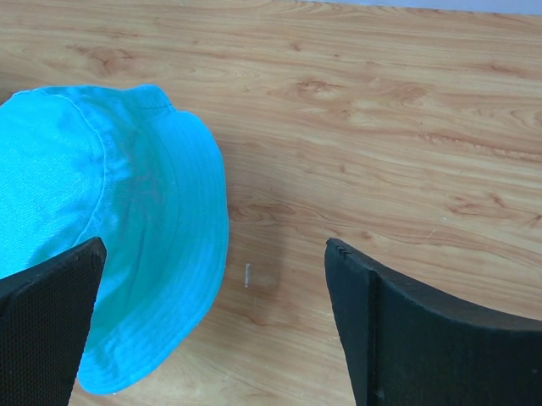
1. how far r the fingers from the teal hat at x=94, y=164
about 10.8 cm
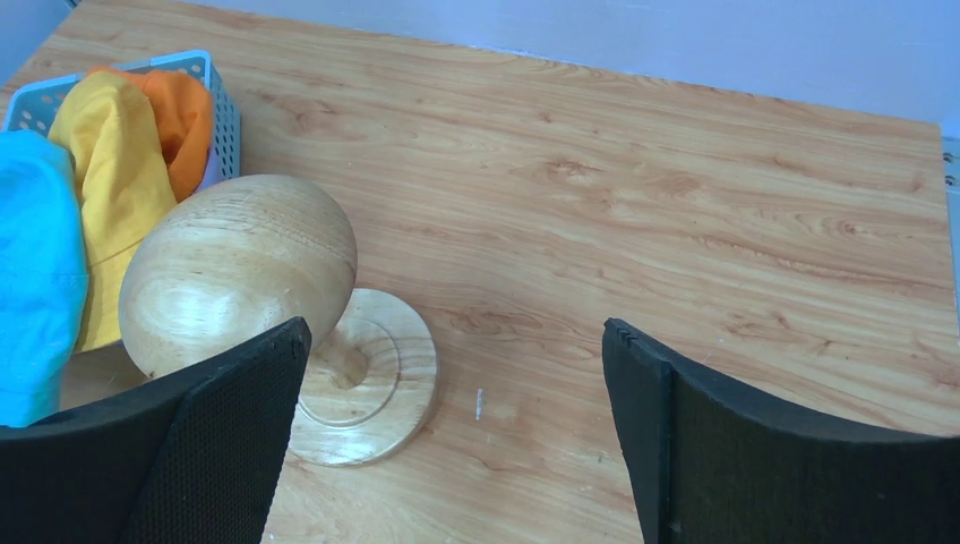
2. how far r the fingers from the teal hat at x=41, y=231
about 33.4 cm
